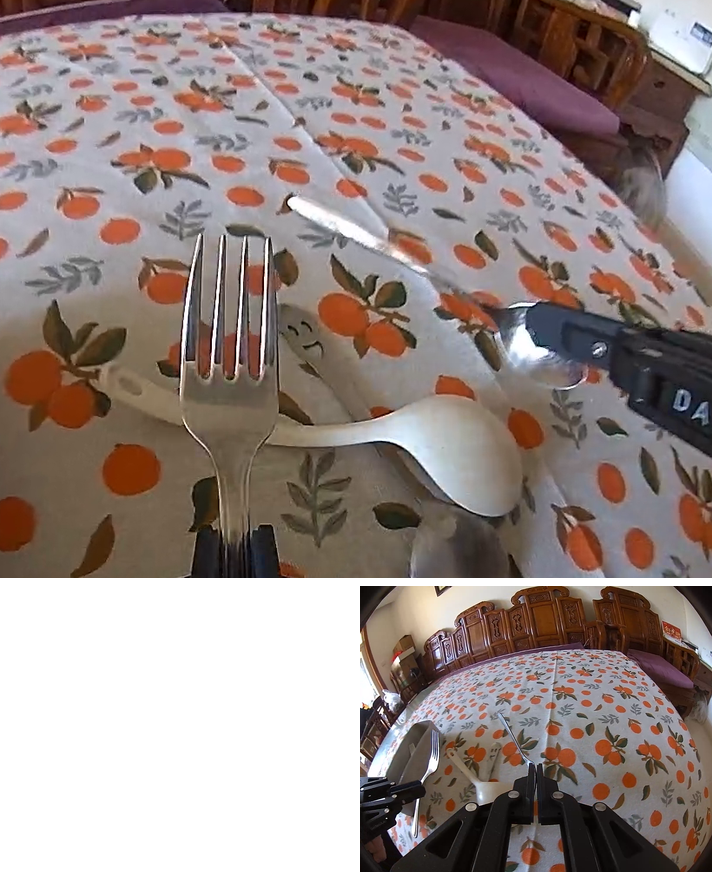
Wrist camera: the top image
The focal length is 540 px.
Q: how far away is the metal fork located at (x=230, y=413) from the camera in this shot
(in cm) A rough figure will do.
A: 14cm or so.
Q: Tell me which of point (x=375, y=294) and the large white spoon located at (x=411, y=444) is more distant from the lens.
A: Point (x=375, y=294) lies farther out.
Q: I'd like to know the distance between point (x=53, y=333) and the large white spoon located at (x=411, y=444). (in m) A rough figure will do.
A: Roughly 0.15m.
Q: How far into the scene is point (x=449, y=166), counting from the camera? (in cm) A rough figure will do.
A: That's 40cm.
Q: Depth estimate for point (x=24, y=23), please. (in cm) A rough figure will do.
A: Depth: 82cm.
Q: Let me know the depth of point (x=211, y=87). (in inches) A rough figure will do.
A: 16in.
